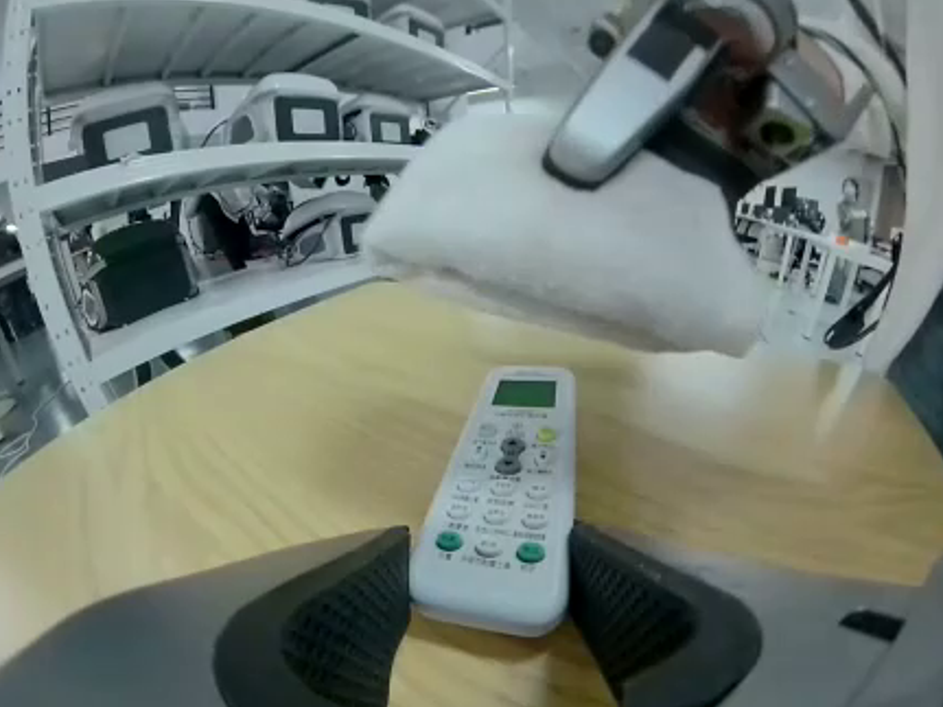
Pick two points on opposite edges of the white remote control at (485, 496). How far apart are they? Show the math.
Physical size ≈ 4.4 cm
Endpoints: (437, 493), (574, 504)
Size in pixels = √((574 - 437)² + (504 - 493)²) = 137 px
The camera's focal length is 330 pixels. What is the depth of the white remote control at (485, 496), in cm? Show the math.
Depth = focal length · physical size / size in pixels = 330 · 4.4 / 137 = 10.6 cm
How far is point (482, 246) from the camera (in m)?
0.105
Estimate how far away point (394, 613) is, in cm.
7.9
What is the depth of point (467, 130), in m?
0.120
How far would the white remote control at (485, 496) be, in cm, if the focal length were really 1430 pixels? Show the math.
Depth = focal length · physical size / size in pixels = 1430 · 4.4 / 137 = 45.9 cm
